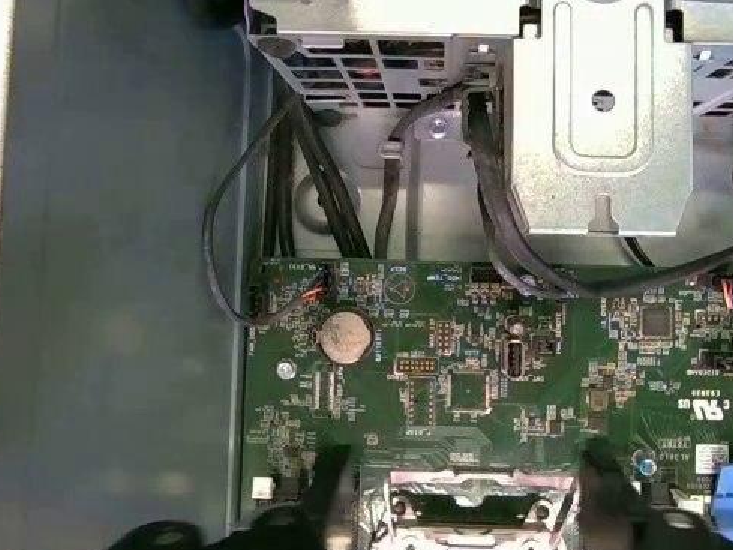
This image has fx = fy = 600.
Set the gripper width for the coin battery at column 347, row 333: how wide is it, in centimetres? 2.1 centimetres
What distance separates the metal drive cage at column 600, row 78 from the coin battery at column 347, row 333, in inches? 5.3 inches
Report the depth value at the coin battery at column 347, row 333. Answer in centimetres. 23.0 centimetres
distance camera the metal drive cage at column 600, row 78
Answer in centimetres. 15.8 centimetres
